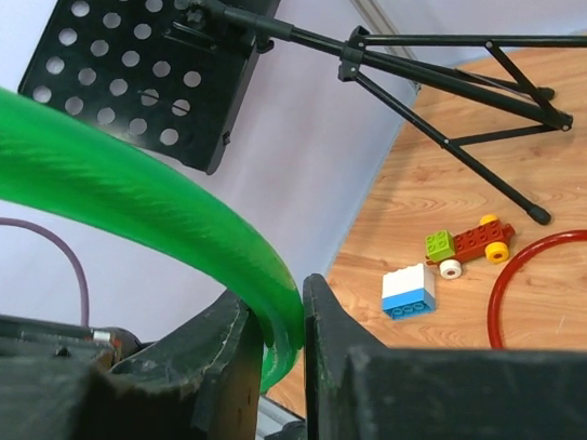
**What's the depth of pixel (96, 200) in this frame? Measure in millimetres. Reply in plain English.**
From where the picture was taken, pixel (96, 200) is about 63 mm away.

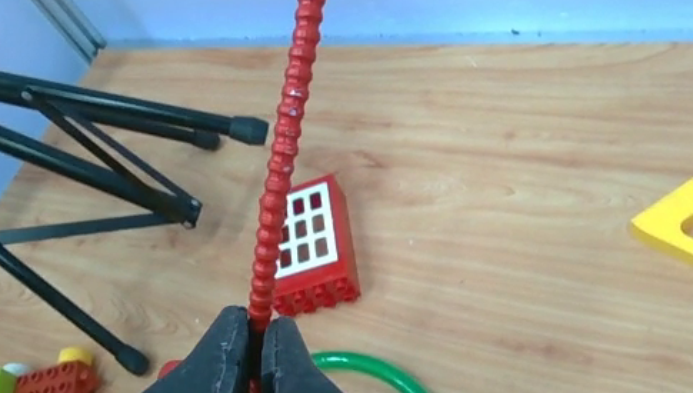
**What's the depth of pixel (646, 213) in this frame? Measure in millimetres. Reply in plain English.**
From where the picture was taken, pixel (646, 213) is about 397 mm away.

